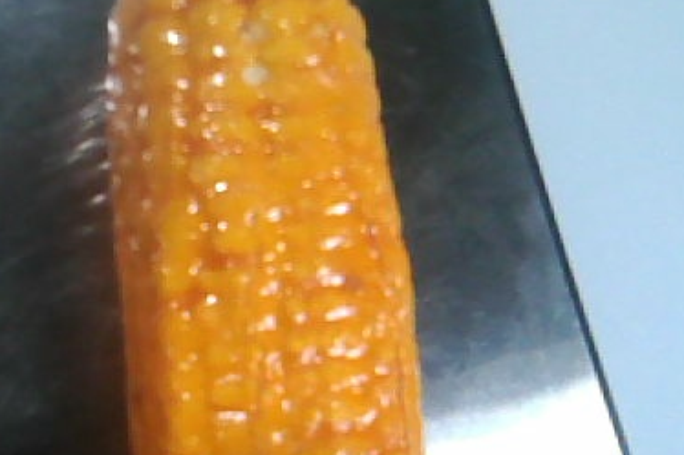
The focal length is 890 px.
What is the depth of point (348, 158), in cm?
10.4
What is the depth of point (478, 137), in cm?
15.7
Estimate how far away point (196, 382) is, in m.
0.10
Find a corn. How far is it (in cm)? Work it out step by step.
Location: (264, 265)
Edges: (126, 328), (413, 306)
Apparent size = √((413 − 126)² + (328 − 306)²) = 288 px
Actual size ≈ 3.3 cm
Distance = focal length × actual size ÷ apparent size = 890 × 3.3 ÷ 288 = 10.2 cm
